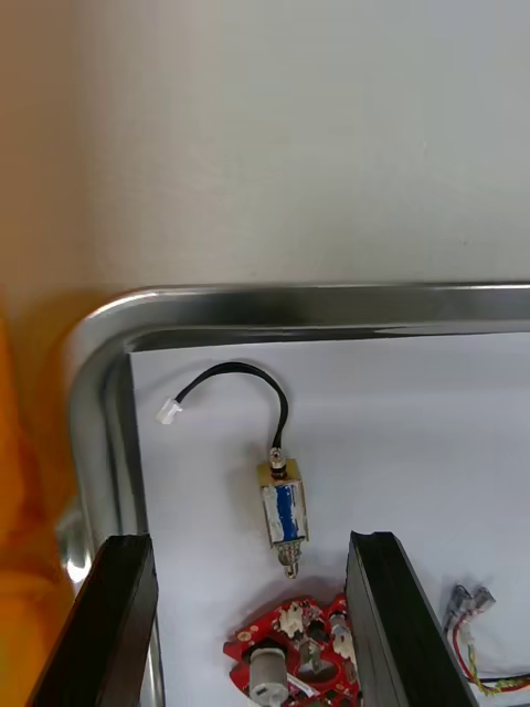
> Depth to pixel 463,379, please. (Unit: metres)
~0.172 m
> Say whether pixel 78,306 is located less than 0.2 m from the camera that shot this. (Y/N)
Y
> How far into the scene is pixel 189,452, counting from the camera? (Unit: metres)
~0.163 m
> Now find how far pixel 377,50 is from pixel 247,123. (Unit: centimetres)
~4.7 cm
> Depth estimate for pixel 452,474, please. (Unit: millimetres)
~184 mm
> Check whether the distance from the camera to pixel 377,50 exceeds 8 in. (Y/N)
N
